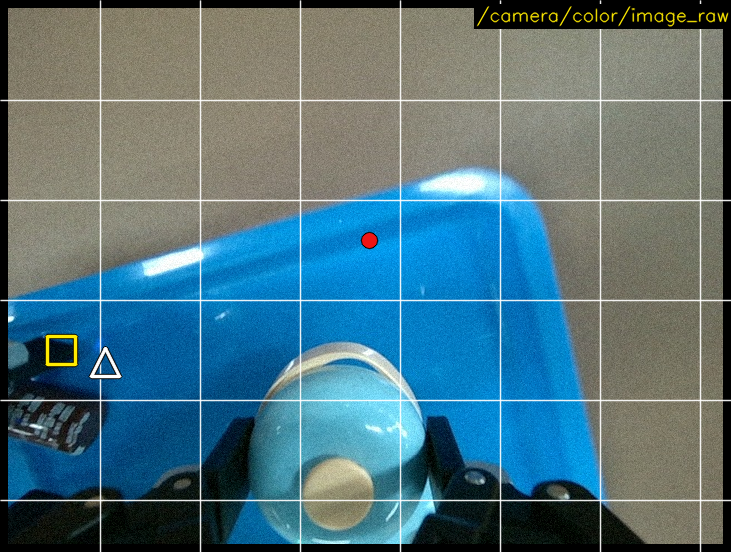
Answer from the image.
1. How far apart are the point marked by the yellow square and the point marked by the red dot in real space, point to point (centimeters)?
18.0
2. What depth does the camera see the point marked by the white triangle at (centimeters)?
24.5
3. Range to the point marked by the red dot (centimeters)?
22.9
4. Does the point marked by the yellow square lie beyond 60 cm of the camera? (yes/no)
no
